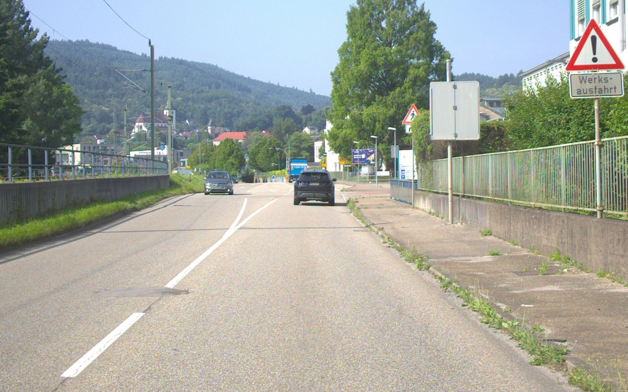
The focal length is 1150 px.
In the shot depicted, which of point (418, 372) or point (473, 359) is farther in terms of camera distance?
point (473, 359)

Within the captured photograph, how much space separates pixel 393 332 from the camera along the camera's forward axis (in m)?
11.2

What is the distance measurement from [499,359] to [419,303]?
13.5 ft

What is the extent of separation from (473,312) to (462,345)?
8.54 ft

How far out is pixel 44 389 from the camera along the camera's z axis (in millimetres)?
8150

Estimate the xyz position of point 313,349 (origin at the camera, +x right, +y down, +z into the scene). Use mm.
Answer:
(-4, 1345, 10129)

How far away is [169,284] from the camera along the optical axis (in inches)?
622

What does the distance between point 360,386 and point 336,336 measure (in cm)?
256

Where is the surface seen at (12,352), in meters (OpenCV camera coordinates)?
(-2.57, 1.33, 9.83)

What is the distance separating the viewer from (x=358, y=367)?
9.23 metres

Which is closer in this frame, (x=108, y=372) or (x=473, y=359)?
(x=108, y=372)

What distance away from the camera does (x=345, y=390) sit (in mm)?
8209

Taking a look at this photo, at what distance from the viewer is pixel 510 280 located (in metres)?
15.9

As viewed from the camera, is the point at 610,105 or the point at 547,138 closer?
the point at 610,105

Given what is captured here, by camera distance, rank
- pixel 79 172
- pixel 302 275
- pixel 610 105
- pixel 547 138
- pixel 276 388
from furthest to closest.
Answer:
pixel 79 172
pixel 547 138
pixel 610 105
pixel 302 275
pixel 276 388

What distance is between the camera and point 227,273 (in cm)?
1770

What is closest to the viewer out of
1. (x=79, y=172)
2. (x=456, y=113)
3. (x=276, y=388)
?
(x=276, y=388)

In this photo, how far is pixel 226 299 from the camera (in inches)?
553

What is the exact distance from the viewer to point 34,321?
12.0m

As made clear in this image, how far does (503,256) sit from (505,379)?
452 inches

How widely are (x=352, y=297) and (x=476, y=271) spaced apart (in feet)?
11.1

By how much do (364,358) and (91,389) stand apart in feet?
8.30

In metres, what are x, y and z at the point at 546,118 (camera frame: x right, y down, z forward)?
(4.91, -1.62, 24.29)
